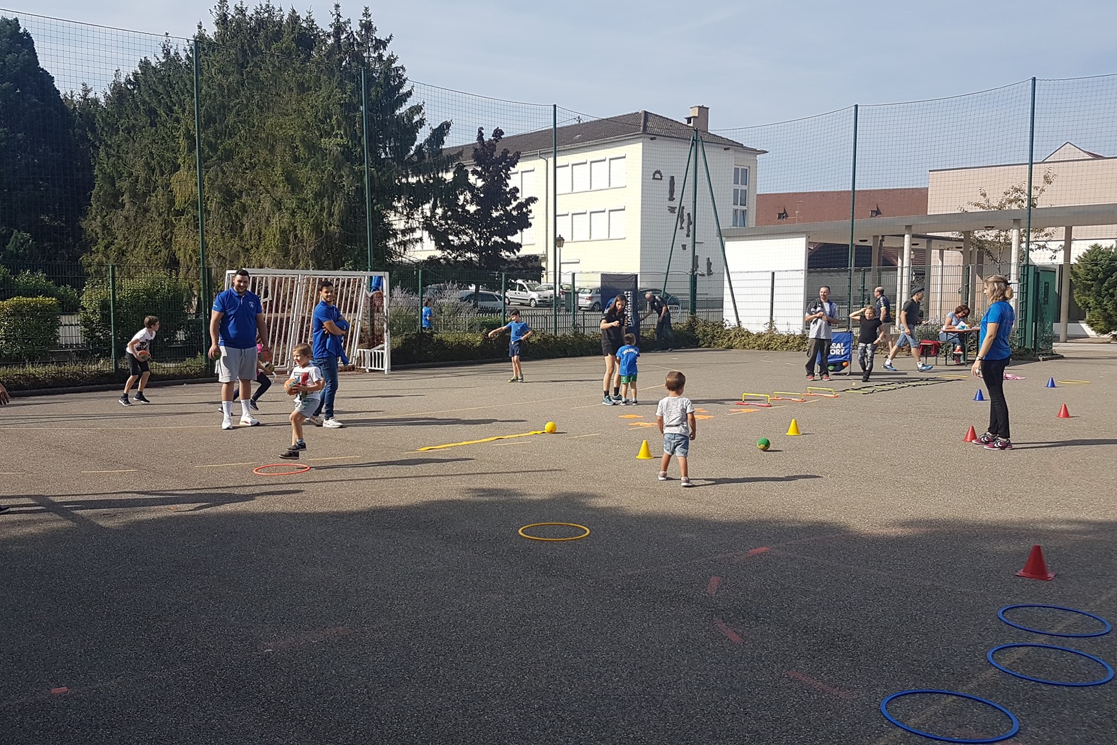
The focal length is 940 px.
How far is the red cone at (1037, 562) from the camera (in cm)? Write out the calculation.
Edges: (1015, 574), (1054, 574)
Real size ≈ 23.5 cm
Apparent size = 1054 − 1015 = 39 px
Distance = focal length × real size / apparent size = 940 × 23.5 / 39 = 566.4 cm
